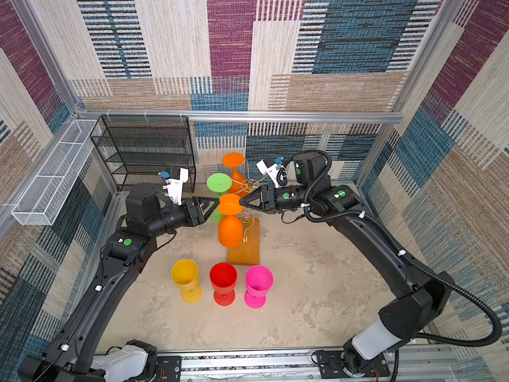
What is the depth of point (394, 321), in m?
0.475
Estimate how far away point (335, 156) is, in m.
1.171
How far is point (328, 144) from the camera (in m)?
1.123
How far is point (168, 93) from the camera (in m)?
0.918
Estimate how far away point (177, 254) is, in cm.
100.3
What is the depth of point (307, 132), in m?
1.073
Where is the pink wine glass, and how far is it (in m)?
(259, 279), 0.811 m
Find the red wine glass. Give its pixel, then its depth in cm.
(223, 282), 75.0 cm
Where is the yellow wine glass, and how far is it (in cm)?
(182, 274), 80.6 cm
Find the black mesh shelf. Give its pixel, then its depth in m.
(143, 148), 1.110 m
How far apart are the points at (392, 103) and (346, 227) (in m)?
0.737
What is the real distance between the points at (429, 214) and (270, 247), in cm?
54.4
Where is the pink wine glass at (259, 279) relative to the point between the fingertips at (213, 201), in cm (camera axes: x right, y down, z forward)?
14.1, 24.5, 13.7
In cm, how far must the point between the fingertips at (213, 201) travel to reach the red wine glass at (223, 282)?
24.9
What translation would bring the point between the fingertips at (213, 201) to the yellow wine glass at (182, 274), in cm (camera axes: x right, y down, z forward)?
-10.5, 22.6, 13.3
